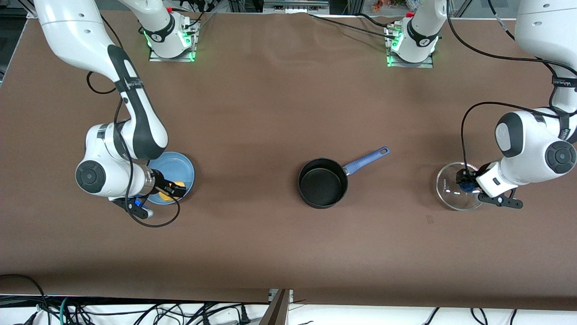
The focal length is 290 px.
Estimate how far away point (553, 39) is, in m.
0.595
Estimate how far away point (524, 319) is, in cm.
94.9
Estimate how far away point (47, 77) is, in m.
1.232
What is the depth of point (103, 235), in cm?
102.2
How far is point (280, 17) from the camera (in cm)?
131.5
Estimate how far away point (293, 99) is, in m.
1.197
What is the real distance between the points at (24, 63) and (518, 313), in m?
2.110
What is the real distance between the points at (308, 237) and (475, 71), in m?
0.986
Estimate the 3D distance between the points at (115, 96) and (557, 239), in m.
1.736
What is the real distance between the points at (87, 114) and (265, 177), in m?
0.767
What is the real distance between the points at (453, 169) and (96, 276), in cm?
131.1
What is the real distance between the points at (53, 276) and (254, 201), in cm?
71.2
